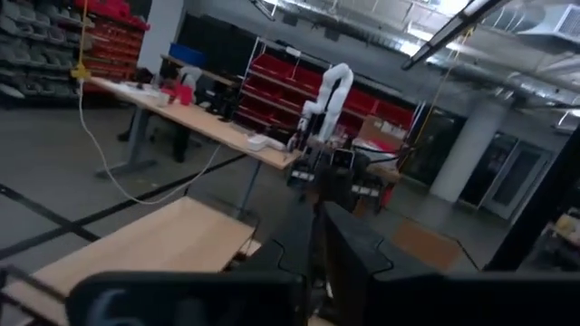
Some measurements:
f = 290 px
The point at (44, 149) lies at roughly 2.63 meters from the camera.
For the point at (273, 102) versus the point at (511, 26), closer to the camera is the point at (511, 26).
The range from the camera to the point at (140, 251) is 0.49 meters.
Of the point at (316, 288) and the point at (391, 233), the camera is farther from the point at (391, 233).
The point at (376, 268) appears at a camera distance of 0.06 meters.
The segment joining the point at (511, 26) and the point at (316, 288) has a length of 4.27 meters.
